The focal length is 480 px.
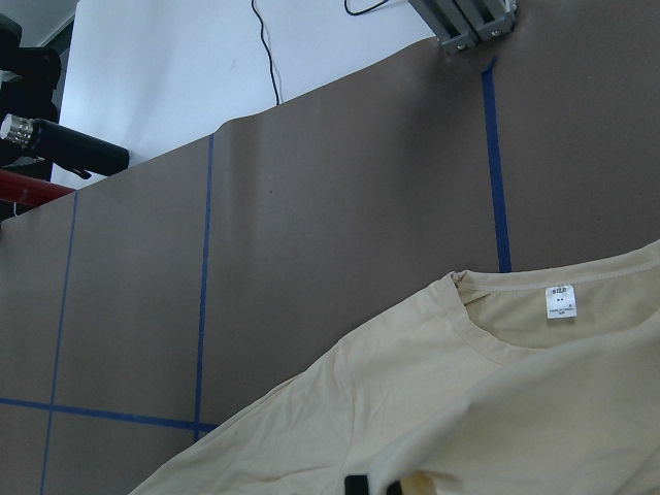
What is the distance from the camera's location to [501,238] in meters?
0.410

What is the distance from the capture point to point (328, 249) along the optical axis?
52.2 cm

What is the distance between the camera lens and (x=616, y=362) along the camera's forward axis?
1.120 ft

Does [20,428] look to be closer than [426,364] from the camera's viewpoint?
No

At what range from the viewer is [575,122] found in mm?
389

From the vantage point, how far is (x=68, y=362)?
82.3 centimetres

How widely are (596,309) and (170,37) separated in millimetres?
967

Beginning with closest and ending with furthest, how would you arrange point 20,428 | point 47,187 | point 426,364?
point 426,364 < point 20,428 < point 47,187

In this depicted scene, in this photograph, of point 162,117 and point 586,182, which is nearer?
point 586,182

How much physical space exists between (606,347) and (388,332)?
0.597 feet

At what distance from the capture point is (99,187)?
0.866m

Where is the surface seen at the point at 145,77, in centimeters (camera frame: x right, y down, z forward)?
(-40.2, -36.5, 103.3)

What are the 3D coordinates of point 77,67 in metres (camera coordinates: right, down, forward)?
(-0.673, -0.474, 1.263)

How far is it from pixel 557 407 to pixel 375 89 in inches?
14.00

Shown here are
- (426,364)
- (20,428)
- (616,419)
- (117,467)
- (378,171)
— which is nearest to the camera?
(616,419)

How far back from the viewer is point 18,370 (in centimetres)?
93.8

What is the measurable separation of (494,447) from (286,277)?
28.1 cm

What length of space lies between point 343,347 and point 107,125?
90.2 cm

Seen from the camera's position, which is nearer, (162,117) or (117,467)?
(117,467)

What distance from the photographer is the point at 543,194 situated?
39.5cm

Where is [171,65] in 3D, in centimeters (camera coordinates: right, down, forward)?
(-32.7, -37.0, 97.7)

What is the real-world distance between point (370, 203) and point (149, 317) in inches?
15.69

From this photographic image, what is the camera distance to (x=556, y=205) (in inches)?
15.27
